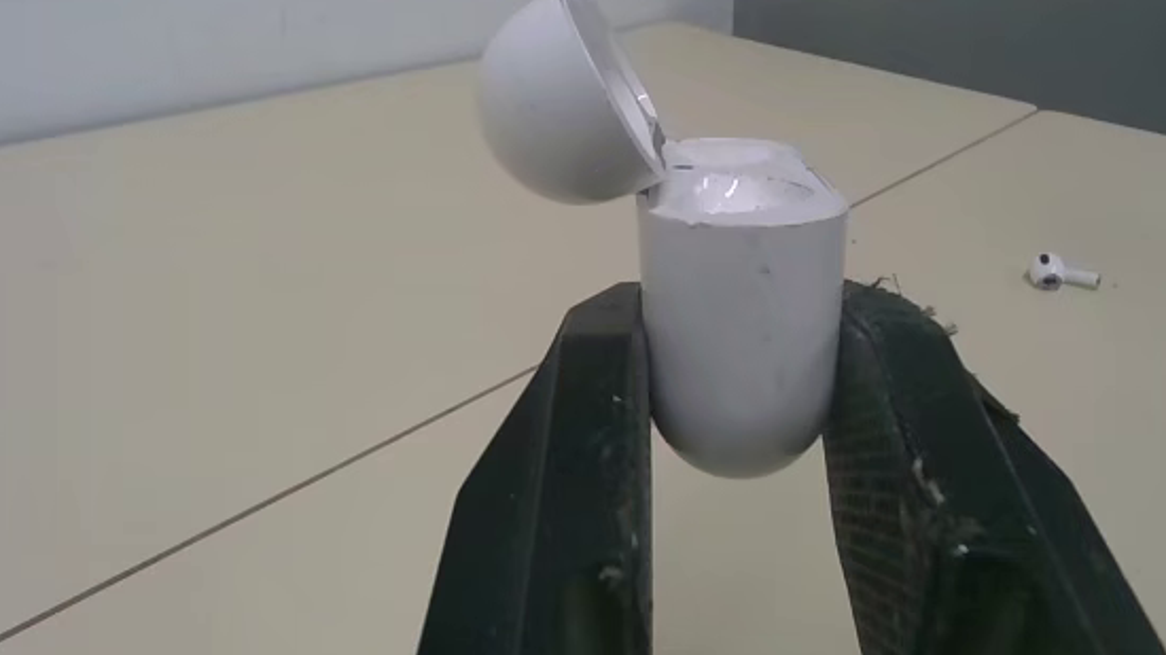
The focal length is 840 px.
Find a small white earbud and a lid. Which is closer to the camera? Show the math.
Small white earbud: pixel (1050, 272), depth: about 35.2 cm
Lid: pixel (564, 107), depth: about 7.3 cm
Compare the depths: 7.3 < 35.2
Closer: lid
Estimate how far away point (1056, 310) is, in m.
0.34
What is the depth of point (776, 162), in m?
0.08
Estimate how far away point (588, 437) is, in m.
0.07
